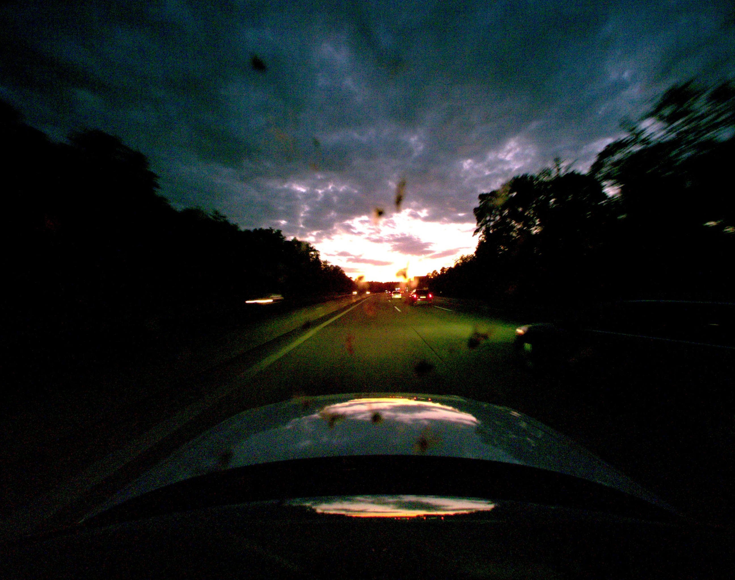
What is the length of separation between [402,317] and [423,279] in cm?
3077

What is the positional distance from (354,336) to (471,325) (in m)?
5.52

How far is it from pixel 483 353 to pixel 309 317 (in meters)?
9.47

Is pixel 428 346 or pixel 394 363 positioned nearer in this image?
pixel 394 363

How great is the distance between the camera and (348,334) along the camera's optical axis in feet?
32.4

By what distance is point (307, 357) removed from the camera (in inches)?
254

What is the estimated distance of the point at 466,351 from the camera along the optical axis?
6826 mm

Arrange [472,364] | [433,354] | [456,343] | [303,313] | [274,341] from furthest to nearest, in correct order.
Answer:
1. [303,313]
2. [274,341]
3. [456,343]
4. [433,354]
5. [472,364]

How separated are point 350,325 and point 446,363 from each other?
6.88 metres

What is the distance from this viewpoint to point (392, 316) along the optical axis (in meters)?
16.7

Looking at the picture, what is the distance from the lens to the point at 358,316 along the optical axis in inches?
672

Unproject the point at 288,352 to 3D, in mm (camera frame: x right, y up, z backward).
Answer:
(-2148, -1609, -6994)

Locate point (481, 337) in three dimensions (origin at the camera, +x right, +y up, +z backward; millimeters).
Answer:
(3563, -1575, -9010)

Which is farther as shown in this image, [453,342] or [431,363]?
[453,342]

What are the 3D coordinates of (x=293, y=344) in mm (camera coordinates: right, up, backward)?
(-2329, -1626, -8112)

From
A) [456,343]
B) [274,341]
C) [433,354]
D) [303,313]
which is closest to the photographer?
[433,354]

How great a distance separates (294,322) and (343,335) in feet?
10.1

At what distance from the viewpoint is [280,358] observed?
6412mm

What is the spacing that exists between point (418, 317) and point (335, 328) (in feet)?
19.2

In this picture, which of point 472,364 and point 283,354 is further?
point 283,354

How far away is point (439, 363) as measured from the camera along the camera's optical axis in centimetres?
577

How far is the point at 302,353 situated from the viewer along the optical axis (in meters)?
6.96

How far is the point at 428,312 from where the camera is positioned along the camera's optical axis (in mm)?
19207
